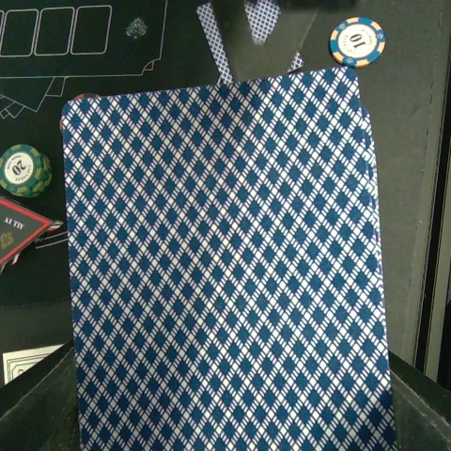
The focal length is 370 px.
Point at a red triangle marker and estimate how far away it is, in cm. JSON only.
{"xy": [15, 228], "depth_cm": 29.0}
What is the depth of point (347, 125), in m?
0.072
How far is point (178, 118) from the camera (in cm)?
7.4
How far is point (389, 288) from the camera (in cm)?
25.3
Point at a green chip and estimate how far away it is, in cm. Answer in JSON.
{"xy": [24, 169], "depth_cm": 29.2}
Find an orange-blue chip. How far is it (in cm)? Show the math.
Position in the image: (357, 42)
Endpoints: (328, 42), (385, 42)
Span in the image = 385 - 328 = 57 px
True span: about 4.2 cm
Depth = focal length * true span / span in the image = 370 * 4.2 / 57 = 27.3 cm
